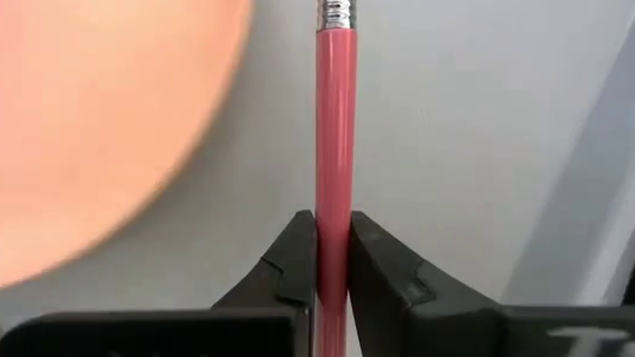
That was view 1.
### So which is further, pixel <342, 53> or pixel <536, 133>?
pixel <536, 133>

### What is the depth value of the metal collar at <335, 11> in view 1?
8.6 cm

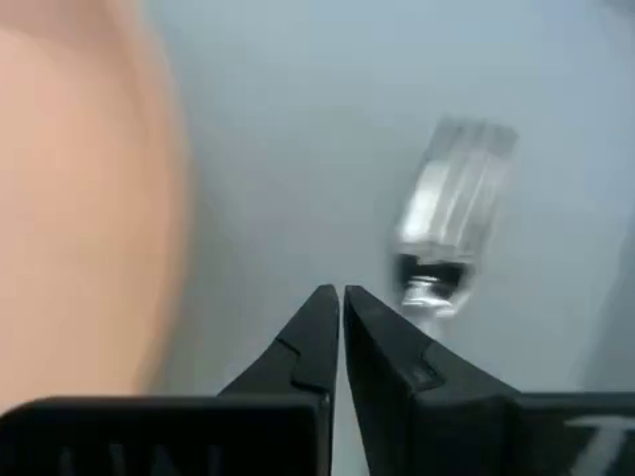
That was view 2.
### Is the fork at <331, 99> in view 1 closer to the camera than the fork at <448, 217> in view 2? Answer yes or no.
yes

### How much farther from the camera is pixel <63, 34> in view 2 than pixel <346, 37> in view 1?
7.3 cm

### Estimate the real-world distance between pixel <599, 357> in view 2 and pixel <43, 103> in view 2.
23.0 cm

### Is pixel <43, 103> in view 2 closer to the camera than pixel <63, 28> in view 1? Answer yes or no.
yes

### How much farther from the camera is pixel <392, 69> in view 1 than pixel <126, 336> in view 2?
3.2 cm

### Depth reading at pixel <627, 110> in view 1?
17.0 cm

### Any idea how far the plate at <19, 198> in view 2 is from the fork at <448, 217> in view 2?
16.4 cm

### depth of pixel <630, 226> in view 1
16.6 cm

